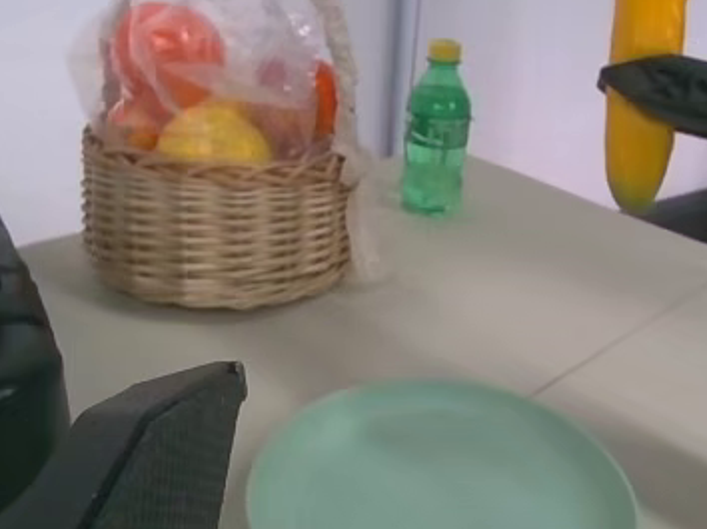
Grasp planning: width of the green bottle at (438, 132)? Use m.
The green bottle at (438, 132): about 0.054m.
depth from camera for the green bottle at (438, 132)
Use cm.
The camera is 70.9cm from the green bottle at (438, 132).
